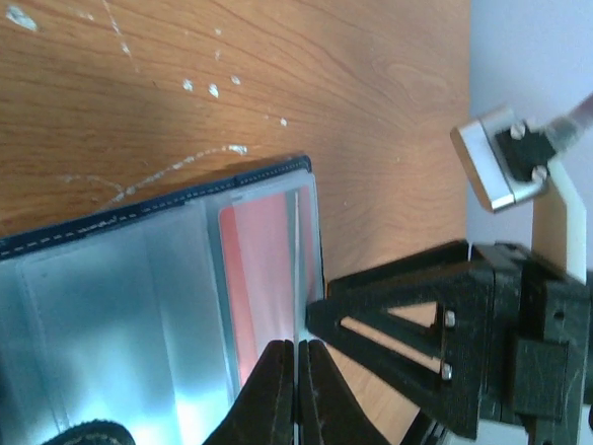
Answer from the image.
<question>What depth would a depth sensor at the camera report for the spot at pixel (182,427)?</question>
<answer>5.1 inches</answer>
<question>How far away from the viewer does the spot at pixel (480,192) sit?</question>
<answer>6.5 inches</answer>
<question>What is the depth value of the red plastic card at (262,270)?</question>
<answer>6.5 inches</answer>
<question>Work out how far the spot at pixel (29,334) is from the camera's viewpoint.</question>
<answer>3.7 inches</answer>
<question>From this vantage point, how far off is the spot at pixel (468,227)?</question>
<answer>23.1 inches</answer>
<question>Which object has the greater depth, the spot at pixel (544,243) or the spot at pixel (205,36)?</question>
<answer>the spot at pixel (544,243)</answer>
